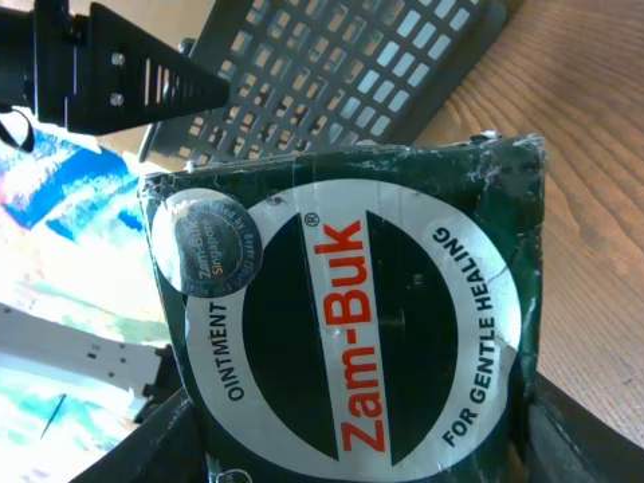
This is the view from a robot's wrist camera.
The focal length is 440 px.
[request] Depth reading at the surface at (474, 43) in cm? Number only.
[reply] 47.2
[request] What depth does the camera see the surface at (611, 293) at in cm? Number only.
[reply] 24.6
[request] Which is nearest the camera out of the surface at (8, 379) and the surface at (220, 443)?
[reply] surface at (220, 443)
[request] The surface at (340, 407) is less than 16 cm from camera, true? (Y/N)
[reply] Y
